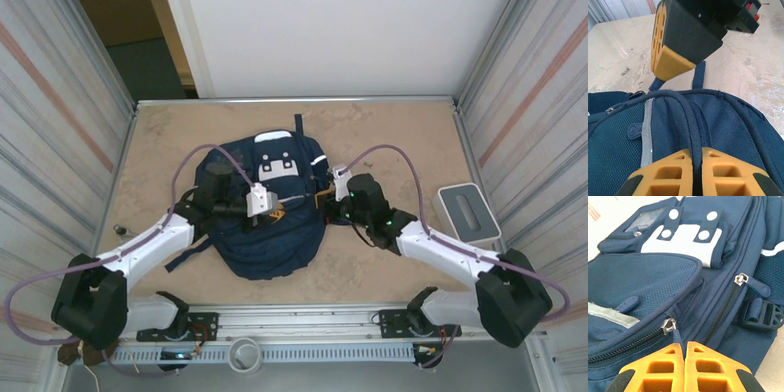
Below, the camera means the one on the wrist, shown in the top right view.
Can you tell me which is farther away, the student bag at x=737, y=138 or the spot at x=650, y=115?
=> spot at x=650, y=115
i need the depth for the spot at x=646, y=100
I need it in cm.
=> 14.5
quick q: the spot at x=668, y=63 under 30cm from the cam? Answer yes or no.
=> Yes
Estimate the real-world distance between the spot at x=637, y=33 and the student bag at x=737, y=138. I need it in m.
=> 0.545
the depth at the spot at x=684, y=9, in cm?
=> 12.3
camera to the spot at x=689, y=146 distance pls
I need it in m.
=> 0.080
